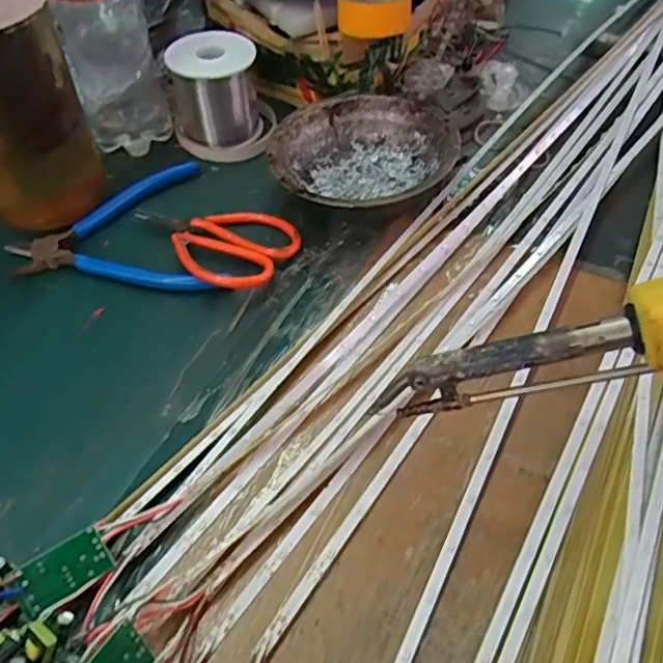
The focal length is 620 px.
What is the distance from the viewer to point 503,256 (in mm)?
415

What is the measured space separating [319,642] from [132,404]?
0.16 metres

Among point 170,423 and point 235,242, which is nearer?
point 170,423

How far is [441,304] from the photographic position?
376mm

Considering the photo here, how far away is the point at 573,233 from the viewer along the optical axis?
1.325ft

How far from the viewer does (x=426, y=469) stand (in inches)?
12.19

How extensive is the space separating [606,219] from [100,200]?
352 millimetres

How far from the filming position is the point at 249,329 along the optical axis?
37.3cm

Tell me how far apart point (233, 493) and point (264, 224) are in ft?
0.66

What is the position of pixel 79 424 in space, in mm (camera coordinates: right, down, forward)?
(-136, 50, 336)

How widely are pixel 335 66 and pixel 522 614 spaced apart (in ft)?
1.31

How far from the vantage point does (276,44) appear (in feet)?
1.64

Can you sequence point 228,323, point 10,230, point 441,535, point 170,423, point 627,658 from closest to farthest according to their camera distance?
point 627,658
point 441,535
point 170,423
point 228,323
point 10,230

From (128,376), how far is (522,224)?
0.27 metres

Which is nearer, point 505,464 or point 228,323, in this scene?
point 505,464

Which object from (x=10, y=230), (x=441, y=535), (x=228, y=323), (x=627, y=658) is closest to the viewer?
(x=627, y=658)

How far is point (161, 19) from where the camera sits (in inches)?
21.47

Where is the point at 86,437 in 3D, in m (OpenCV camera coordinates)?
(-0.130, 0.056, 0.331)

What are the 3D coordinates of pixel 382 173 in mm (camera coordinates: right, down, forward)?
(37, -116, 460)

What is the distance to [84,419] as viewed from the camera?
33.7 centimetres

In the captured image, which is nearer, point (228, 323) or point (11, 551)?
point (11, 551)

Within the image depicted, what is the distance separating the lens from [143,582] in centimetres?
27.0

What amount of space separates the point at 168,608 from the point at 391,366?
0.17 m
